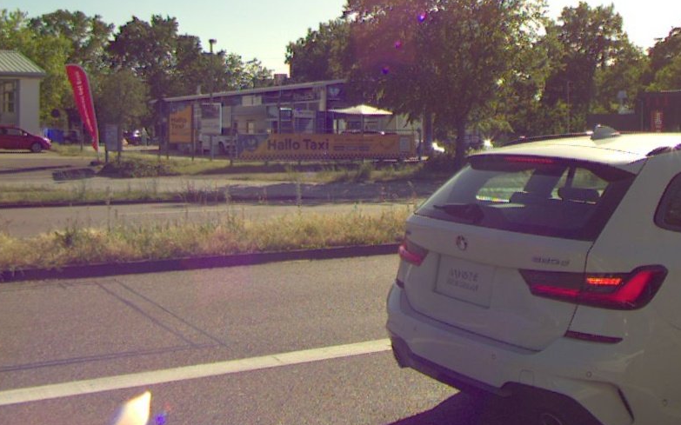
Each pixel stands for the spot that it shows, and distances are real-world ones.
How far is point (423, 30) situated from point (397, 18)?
107 centimetres

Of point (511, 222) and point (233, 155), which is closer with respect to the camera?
point (511, 222)

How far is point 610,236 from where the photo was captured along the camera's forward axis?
3.42 meters

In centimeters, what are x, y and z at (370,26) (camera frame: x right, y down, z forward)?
(122, -698, 3287)

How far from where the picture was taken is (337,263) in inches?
359

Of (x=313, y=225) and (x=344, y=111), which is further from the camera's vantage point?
(x=344, y=111)

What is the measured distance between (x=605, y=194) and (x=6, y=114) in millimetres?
55652

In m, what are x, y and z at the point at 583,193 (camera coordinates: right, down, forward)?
(1.03, -0.08, 3.64)

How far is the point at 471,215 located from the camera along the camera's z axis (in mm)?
3878

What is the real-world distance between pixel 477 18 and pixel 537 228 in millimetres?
32611

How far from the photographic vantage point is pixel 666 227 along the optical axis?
355 centimetres

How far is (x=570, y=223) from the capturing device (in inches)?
137

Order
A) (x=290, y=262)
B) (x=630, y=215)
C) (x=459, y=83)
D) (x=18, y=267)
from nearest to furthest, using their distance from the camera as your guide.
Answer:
(x=630, y=215) < (x=18, y=267) < (x=290, y=262) < (x=459, y=83)

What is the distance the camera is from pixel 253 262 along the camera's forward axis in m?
8.92

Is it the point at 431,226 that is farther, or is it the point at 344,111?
the point at 344,111

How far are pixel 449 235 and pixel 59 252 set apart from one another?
5696 millimetres

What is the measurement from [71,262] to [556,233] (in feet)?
19.9

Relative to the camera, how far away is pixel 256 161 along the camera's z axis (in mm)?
33249

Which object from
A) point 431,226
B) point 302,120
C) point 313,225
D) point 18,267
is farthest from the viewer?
point 302,120

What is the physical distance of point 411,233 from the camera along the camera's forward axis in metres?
4.21

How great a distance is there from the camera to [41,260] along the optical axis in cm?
835

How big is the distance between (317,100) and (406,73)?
893 inches

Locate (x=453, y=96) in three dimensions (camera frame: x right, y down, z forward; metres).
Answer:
(4.17, -4.11, 31.30)
